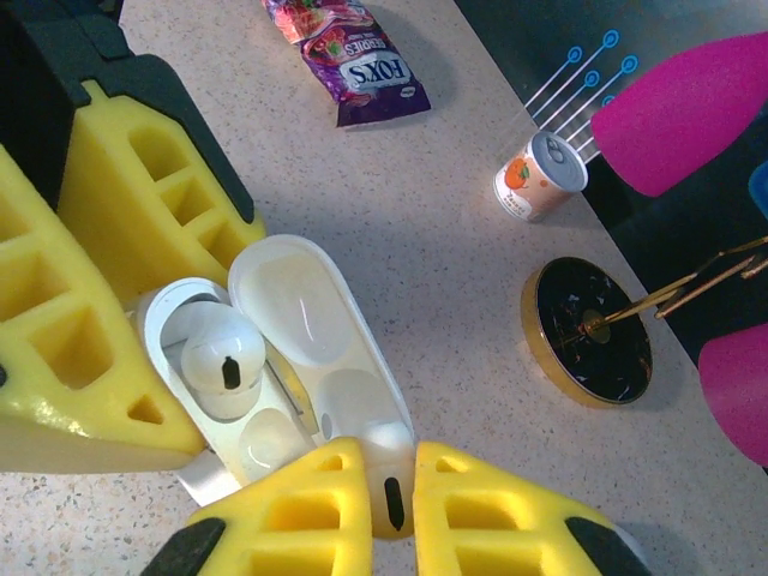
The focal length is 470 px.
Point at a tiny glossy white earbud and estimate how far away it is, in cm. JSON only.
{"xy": [387, 483], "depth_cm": 8.5}
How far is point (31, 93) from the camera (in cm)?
8.4
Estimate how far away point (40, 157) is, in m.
0.092
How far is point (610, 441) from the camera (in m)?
0.433
